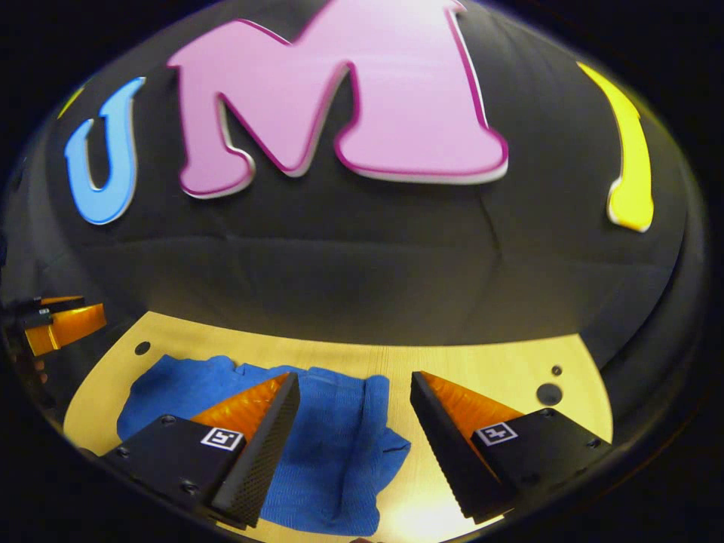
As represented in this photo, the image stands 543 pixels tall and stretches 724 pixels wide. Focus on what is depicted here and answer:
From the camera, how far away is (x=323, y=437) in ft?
0.766

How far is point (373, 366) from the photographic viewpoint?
358 mm

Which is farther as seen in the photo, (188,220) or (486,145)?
(188,220)

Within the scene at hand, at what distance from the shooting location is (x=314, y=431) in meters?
0.240

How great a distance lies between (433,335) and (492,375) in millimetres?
128

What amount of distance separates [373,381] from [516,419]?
28.2cm

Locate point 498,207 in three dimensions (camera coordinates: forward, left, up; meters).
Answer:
(0.197, -0.132, 0.070)

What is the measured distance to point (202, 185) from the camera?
209 mm

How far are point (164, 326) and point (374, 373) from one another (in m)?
0.542

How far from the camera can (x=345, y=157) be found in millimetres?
177

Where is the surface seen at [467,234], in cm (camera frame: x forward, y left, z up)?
(22.5, -10.7, 4.2)

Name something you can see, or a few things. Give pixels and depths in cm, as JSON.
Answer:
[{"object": "yellow tabletop", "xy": [505, 369], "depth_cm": 31.3}, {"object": "blue garment", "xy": [332, 445], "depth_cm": 22.2}]

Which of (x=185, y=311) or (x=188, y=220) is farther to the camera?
(x=185, y=311)

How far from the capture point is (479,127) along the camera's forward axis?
141 mm

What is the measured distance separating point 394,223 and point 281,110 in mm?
161

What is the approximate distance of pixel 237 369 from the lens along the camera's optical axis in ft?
1.109

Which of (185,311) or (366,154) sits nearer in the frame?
(366,154)

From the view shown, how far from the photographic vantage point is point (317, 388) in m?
0.305
